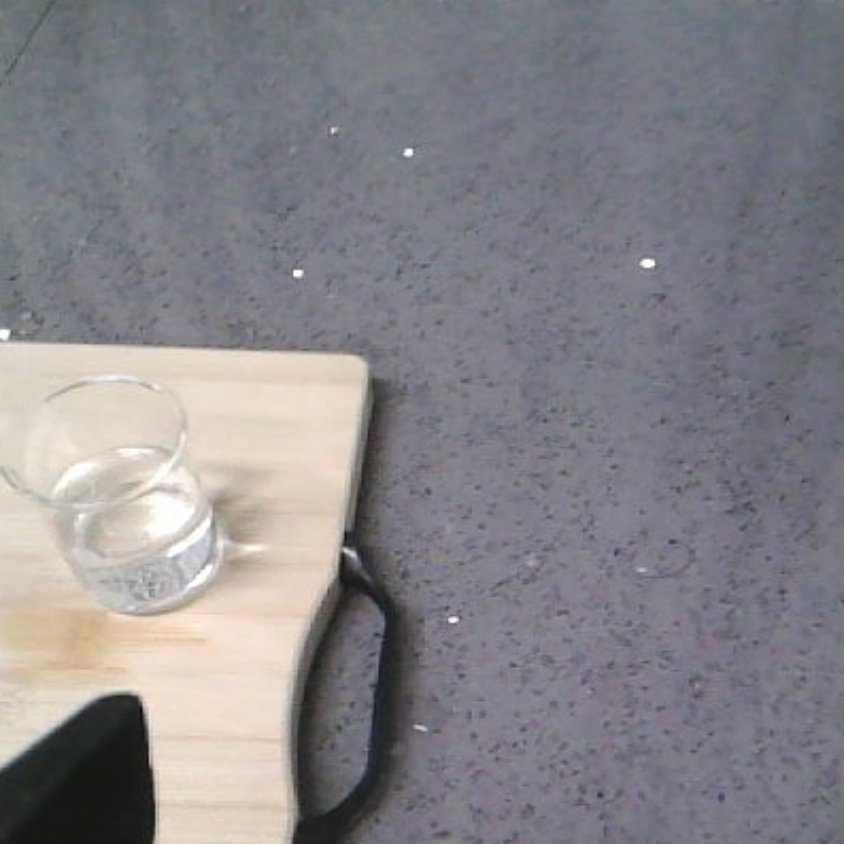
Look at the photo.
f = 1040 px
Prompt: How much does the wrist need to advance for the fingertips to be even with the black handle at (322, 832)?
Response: approximately 0.14 meters

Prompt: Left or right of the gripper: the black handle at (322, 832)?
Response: left

